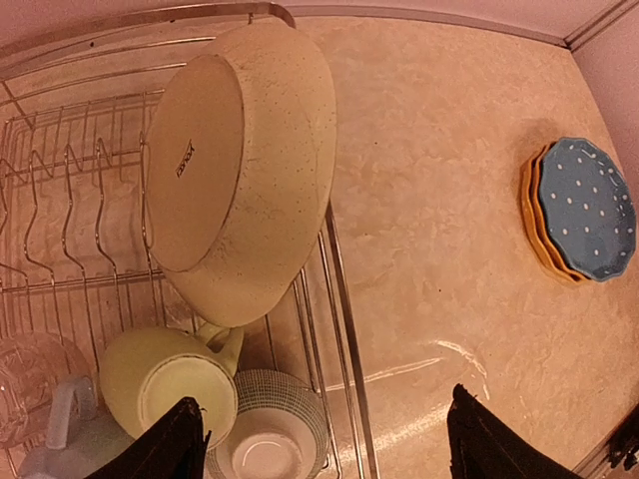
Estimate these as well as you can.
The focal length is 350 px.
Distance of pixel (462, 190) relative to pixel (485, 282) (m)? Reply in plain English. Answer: The distance of pixel (485, 282) from pixel (462, 190) is about 0.108 m.
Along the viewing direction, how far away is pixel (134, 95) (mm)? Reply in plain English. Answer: In this image, the depth of pixel (134, 95) is roughly 306 mm.
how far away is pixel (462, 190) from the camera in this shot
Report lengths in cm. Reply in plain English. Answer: In camera coordinates, pixel (462, 190) has a depth of 37.8 cm.
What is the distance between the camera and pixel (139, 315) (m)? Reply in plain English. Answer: Relative to the camera, pixel (139, 315) sits at a depth of 0.274 m.
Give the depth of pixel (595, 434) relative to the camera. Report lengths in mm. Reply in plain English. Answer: The distance from the camera to pixel (595, 434) is 379 mm.
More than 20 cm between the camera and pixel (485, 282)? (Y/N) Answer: Y
